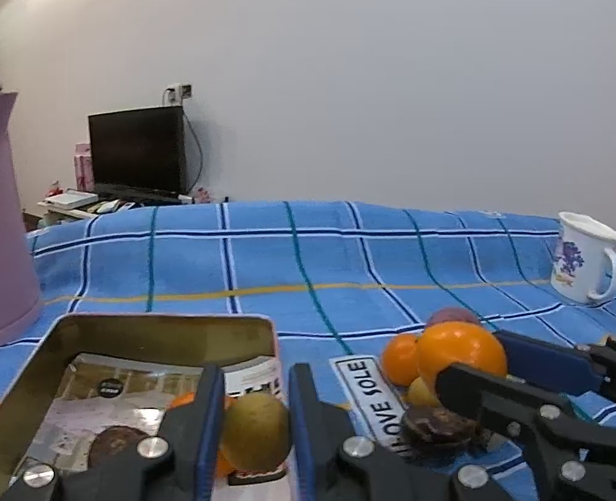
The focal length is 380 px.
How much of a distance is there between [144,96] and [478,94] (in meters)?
1.68

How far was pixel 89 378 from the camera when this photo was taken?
21.7 centimetres

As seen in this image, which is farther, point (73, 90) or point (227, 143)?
point (73, 90)

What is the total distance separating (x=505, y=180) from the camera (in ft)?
4.11

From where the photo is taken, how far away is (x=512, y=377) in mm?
145

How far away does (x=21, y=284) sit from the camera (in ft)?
0.88

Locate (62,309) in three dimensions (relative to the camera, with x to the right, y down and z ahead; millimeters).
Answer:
(-231, 53, 299)

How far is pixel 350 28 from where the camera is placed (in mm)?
1318

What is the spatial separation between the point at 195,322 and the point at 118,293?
15.4 cm

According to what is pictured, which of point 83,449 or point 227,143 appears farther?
point 227,143

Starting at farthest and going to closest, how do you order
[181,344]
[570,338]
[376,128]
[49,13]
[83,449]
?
[49,13] > [376,128] > [570,338] > [181,344] > [83,449]

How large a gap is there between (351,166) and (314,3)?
722 millimetres

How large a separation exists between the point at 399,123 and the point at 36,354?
1411mm

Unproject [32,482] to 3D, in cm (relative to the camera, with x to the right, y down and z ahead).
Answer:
(-5.5, 4.7, 5.0)

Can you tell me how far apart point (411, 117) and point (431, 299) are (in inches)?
45.10

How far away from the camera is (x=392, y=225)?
45.5cm

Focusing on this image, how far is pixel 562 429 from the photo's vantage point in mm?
80

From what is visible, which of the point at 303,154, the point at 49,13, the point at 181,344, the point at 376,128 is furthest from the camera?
the point at 49,13

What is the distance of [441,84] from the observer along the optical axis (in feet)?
4.11

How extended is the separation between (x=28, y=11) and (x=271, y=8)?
8.342ft

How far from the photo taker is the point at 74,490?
5.7cm

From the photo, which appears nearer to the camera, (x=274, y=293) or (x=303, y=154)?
(x=274, y=293)

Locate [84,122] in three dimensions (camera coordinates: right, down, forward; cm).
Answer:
(-146.0, -89.9, 211.4)
